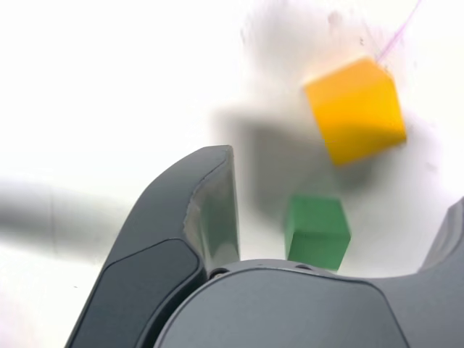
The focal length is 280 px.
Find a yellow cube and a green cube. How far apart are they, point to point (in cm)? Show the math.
Yellow cube: at (353, 101), depth ≈ 14.3 cm
Green cube: at (317, 237), depth ≈ 19.6 cm
Offset in the image plane ≈ 8.1 cm
Depth offset = 19.6 − 14.3 = 5.3 cm
Straight-line distance = √(offset in the image plane² + depth offset²) = √(8.1² + 5.3²) = 9.7 cm
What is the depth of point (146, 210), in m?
0.085
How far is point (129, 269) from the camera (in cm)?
6.9
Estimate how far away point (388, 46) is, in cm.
16.0
